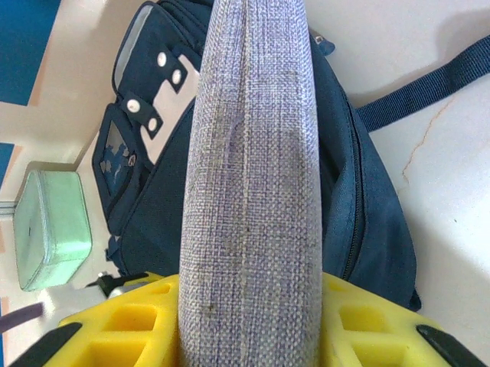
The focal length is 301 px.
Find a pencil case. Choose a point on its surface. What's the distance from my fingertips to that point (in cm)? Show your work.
Where the fingertips would meet: pixel (247, 291), depth ≈ 9.4 cm
Pencil case: pixel (249, 153), depth ≈ 6.7 cm
Ahead = object depth - fingertip depth = 6.7 - 9.4 = -2.7 cm
Right of the fingertips ≈ 0.0 cm
Down from the fingertips ≈ -4.1 cm
Distance = √(ahead² + right² + down²) = √((-2.7)² + 0.0² + (-4.1)²) = 4.9 cm
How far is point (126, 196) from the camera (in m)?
0.364
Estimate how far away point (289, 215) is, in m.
0.063
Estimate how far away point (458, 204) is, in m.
0.213
